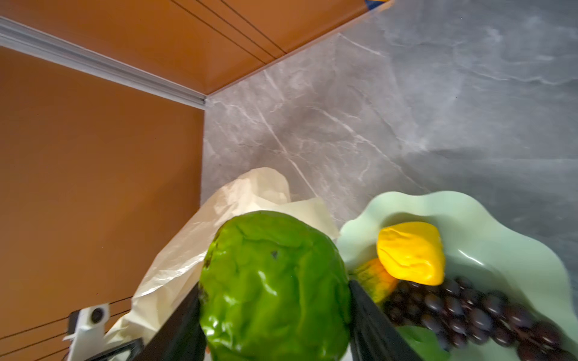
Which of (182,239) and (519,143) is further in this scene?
(182,239)

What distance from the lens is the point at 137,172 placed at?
0.63m

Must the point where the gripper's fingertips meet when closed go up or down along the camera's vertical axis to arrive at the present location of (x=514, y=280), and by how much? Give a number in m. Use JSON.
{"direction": "down", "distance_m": 0.052}

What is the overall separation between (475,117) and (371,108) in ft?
0.44

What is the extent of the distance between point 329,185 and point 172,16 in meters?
0.45

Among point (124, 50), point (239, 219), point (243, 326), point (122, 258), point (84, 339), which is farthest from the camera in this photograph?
point (122, 258)

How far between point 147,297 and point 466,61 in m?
0.54

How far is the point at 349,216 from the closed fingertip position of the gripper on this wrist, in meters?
0.29

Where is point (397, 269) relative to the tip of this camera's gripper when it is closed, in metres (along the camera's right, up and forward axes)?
(0.141, -0.057, 0.152)

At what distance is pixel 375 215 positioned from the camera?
28.5cm

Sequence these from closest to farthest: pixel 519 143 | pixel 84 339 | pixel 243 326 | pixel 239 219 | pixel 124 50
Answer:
pixel 243 326
pixel 239 219
pixel 519 143
pixel 84 339
pixel 124 50

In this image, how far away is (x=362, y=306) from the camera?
78 millimetres

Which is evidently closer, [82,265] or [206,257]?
[206,257]

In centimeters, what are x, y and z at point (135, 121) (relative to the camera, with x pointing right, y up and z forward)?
(-45.4, 15.4, 63.2)

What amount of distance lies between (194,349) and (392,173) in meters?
0.33

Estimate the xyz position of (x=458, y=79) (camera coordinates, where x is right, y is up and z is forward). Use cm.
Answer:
(23.9, 12.1, 27.3)

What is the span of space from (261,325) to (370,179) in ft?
1.04

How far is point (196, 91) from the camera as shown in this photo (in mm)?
741

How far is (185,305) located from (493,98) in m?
0.37

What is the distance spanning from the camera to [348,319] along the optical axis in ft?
0.26

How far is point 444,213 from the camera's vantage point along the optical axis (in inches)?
9.50

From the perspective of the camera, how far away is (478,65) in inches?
10.25

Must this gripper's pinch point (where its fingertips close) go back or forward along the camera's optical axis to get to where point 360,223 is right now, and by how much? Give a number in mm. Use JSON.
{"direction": "forward", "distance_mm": 196}

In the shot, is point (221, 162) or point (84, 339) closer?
point (84, 339)

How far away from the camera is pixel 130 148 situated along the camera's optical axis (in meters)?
0.62

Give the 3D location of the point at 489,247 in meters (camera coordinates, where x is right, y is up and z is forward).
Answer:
(0.233, -0.076, 0.227)

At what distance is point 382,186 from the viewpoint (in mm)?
327
